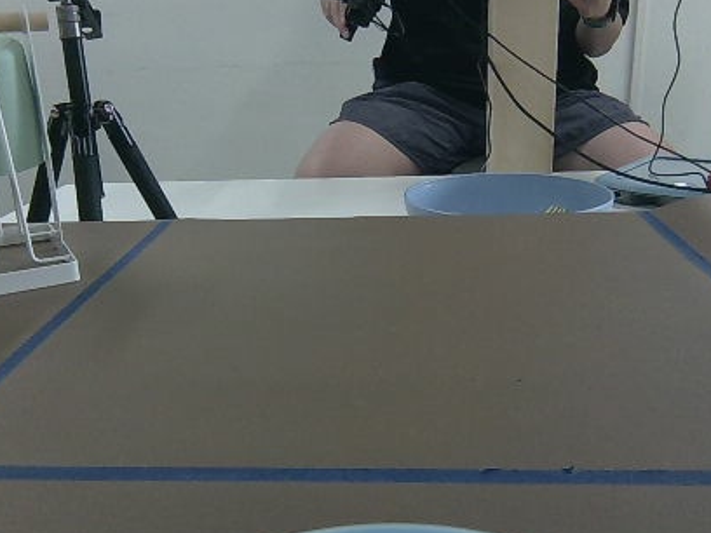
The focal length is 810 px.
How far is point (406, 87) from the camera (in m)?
1.537
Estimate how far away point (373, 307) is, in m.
0.483
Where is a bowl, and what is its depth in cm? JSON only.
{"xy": [481, 192], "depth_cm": 85.3}
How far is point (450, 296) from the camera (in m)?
0.497
